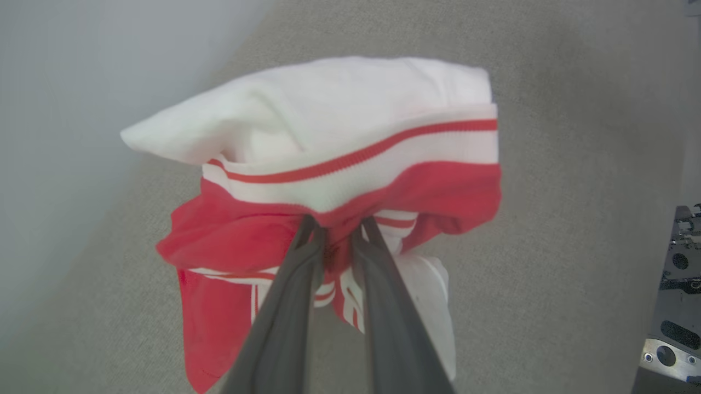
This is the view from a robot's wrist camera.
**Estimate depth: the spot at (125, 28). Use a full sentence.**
Looking through the camera, the spot at (125, 28) is about 358 mm away.

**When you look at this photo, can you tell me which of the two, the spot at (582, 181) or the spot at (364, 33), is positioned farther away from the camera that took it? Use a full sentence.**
Comparing the spot at (582, 181) with the spot at (364, 33), the object at greater depth is the spot at (364, 33).

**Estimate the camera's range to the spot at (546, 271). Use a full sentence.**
The distance from the camera to the spot at (546, 271) is 215 mm.

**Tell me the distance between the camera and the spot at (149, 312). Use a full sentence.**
In camera coordinates, the spot at (149, 312) has a depth of 237 mm.

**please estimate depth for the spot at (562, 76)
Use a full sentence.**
The estimated depth of the spot at (562, 76) from the camera is 268 mm.

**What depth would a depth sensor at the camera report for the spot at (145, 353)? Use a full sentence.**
Along the camera's viewing axis, the spot at (145, 353) is 225 mm out.

